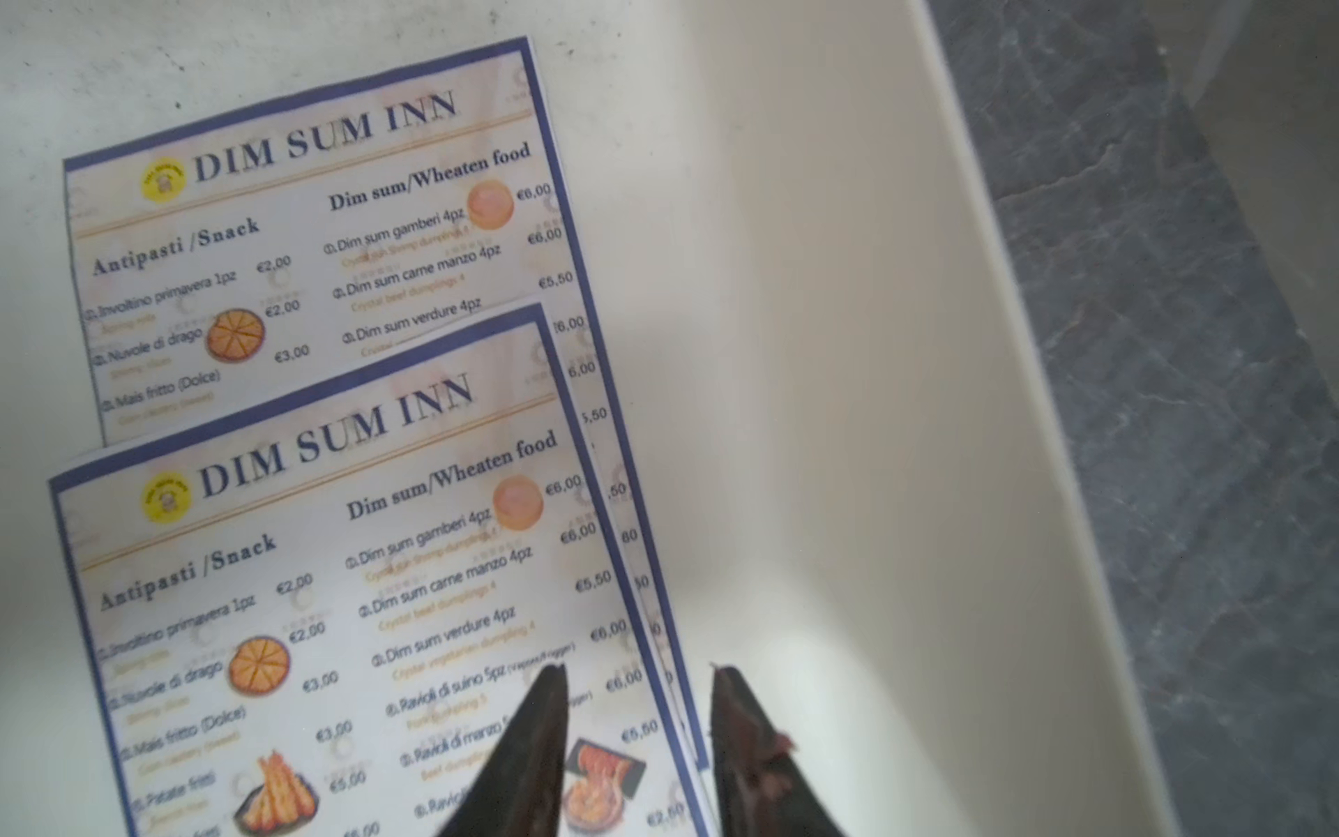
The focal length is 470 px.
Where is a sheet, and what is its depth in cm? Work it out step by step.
Pixel: (341, 559)
Opposite edges: (107, 731), (623, 565)
Span in pixels = sqrt((623 - 107)**2 + (731 - 565)**2) = 542 px
Real span ~ 13.6 cm
Depth = focal length * real span / span in pixels = 470 * 13.6 / 542 = 11.8 cm
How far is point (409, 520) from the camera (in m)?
0.123
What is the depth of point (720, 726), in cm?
8.4
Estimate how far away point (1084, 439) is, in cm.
13.2
